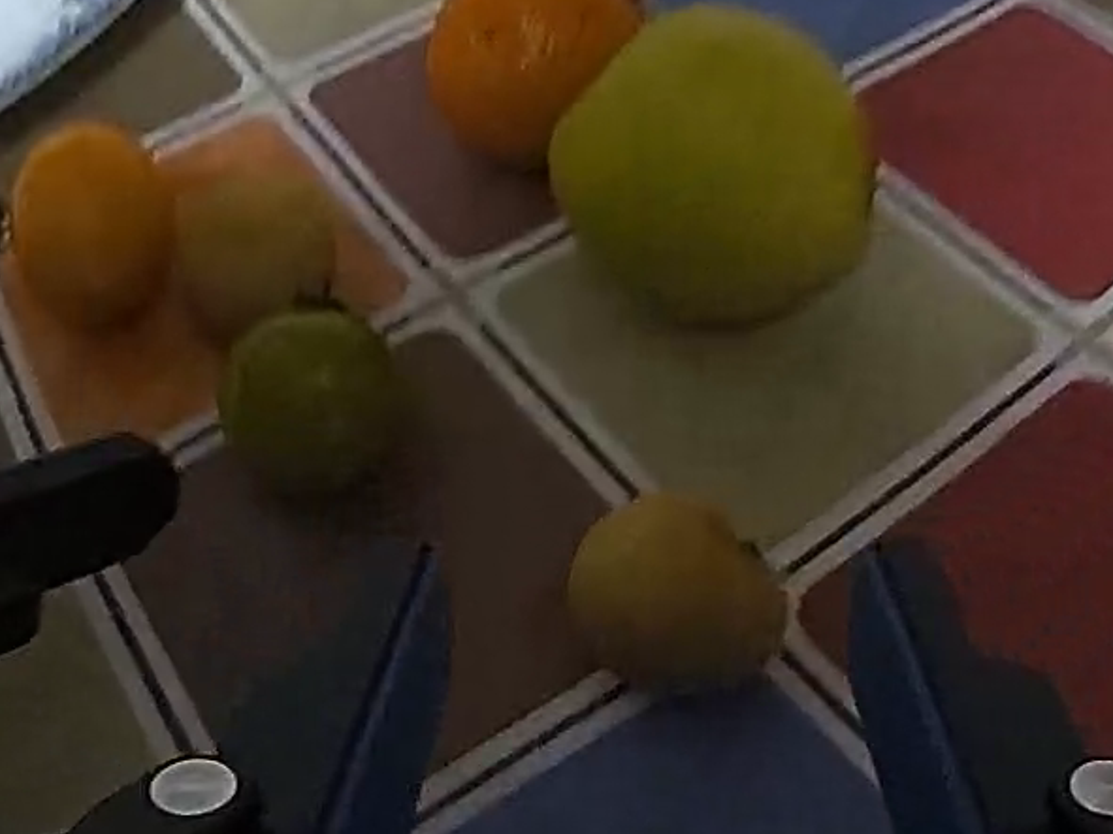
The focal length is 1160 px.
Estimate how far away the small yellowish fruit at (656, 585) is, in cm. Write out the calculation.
Real span ≈ 2.9 cm
Edges: (597, 523), (750, 684)
Span in pixels = √((750 − 597)² + (684 − 523)²) = 222 px
Depth = focal length × real span / span in pixels = 1160 × 2.9 / 222 = 15.2 cm
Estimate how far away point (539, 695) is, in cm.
15.1
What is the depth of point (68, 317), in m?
0.189
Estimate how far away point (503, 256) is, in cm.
20.6
